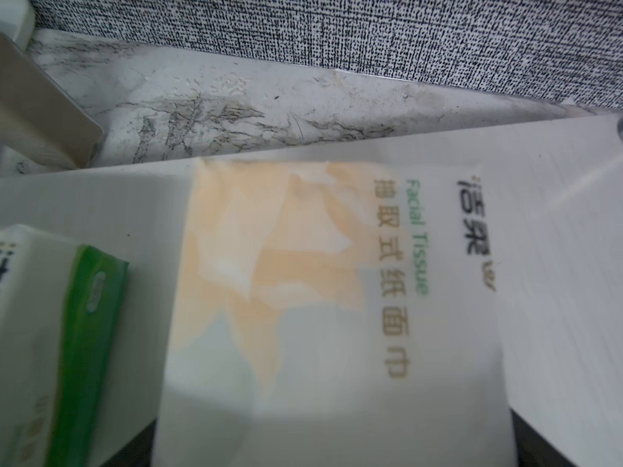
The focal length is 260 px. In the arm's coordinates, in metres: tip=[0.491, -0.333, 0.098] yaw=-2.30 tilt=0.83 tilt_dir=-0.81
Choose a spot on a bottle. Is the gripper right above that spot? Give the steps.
Bottle: at (59, 130)
Spot straight below the gripper: (322, 364)
Gap right in the image ≈ -0.195 m
Gap up in the image ≈ 0.151 m
Image right, in the arm's axes = (cos(yaw), sin(yaw)) = (cos(-2.30), sin(-2.30)) = (-0.666, -0.746)
Image up, in the arm's axes = (-sin(yaw), cos(yaw)) = (0.746, -0.666)
Move = gap right * image right + gap up * image up = -0.195 * (-0.666, -0.746) + 0.151 * (0.746, -0.666) = (0.243, 0.045) m
Goal = tip + move = (0.491, -0.333) + (0.243, 0.045) = (0.734, -0.288) m
Distance to move = sqrt(0.243^2 + 0.045^2) = 0.247 m
Lined up (within 0.02 m)? 0.247 >= 0.02, so no
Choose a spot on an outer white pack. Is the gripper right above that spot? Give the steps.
Outer white pack: at (36, 286)
Spot straight below the gripper: (322, 364)
Gap right in the image ≈ -0.100 m
Gap up in the image ≈ 0.031 m
Image right, in the arm's axes = (cos(yaw), sin(yaw)) = (cos(-2.30), sin(-2.30)) = (-0.666, -0.746)
Image up, in the arm's axes = (-sin(yaw), cos(yaw)) = (0.746, -0.666)
Move = gap right * image right + gap up * image up = -0.100 * (-0.666, -0.746) + 0.031 * (0.746, -0.666) = (0.090, 0.054) m
Goal = tip + move = (0.491, -0.333) + (0.090, 0.054) = (0.581, -0.279) m
Distance to move = sqrt(0.090^2 + 0.054^2) = 0.105 m
Lined up (within 0.02 m)? 0.105 >= 0.02, so no
